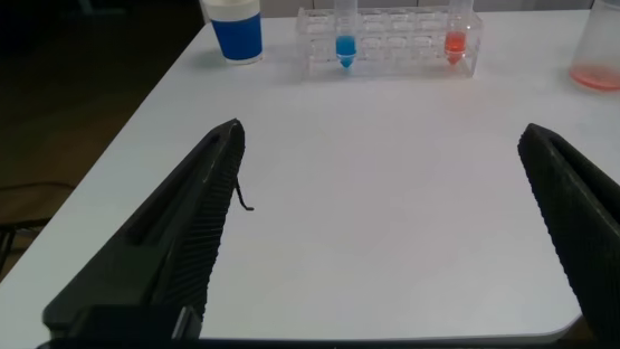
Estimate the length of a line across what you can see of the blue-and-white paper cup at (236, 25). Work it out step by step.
Real span ≈ 6.2 cm
Edge pixels: (214, 27), (259, 24)
Span in pixels = sqrt((259 - 214)^2 + (27 - 24)^2) = 45 px
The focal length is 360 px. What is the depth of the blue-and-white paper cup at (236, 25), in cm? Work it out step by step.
Distance = focal length * real span / span in pixels = 360 * 6.2 / 45 = 49.6 cm
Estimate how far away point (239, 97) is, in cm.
46.2
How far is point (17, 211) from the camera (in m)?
1.344
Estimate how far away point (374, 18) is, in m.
0.495
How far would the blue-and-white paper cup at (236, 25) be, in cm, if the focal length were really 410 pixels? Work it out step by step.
Distance = focal length * real span / span in pixels = 410 * 6.2 / 45 = 56.5 cm
